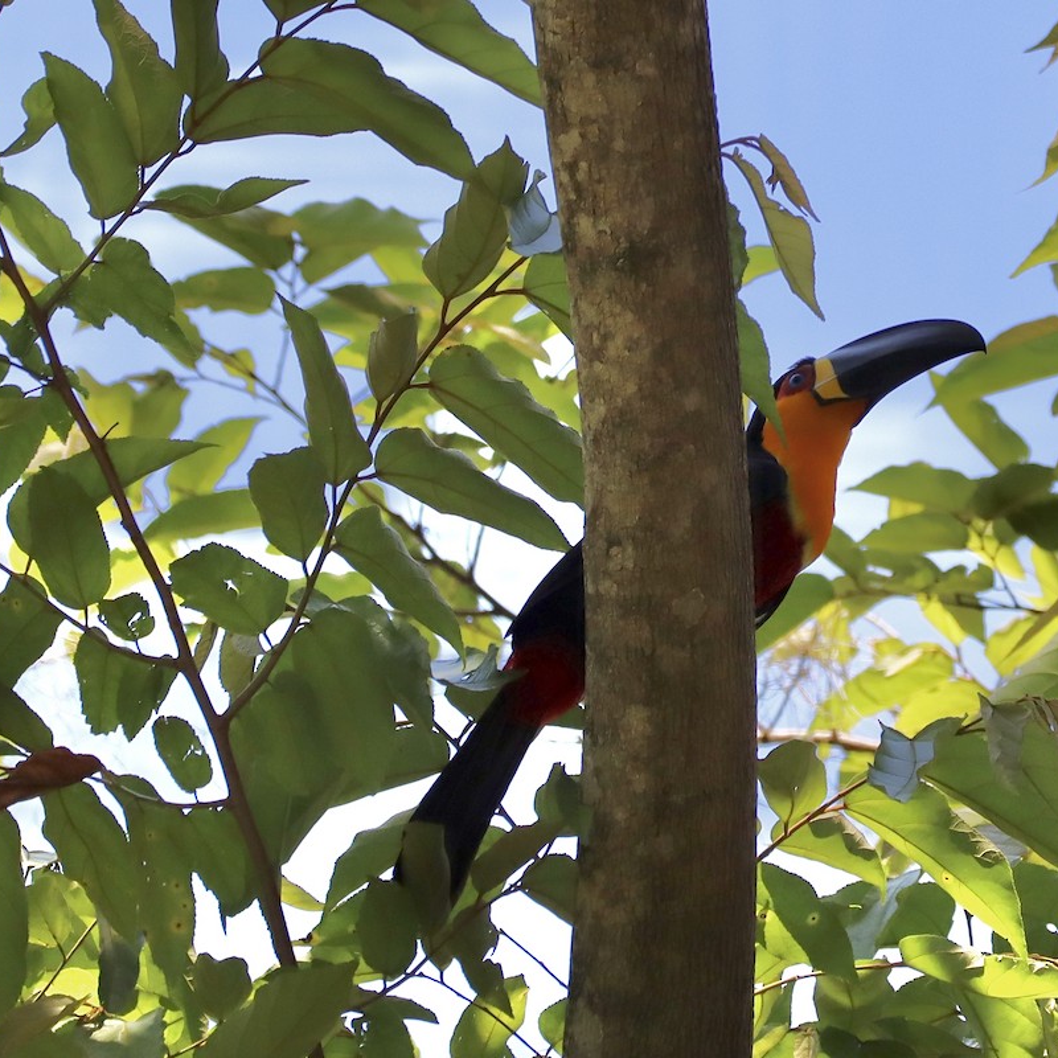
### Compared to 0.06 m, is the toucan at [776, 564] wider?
yes

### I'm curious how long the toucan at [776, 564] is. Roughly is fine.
0.4 m

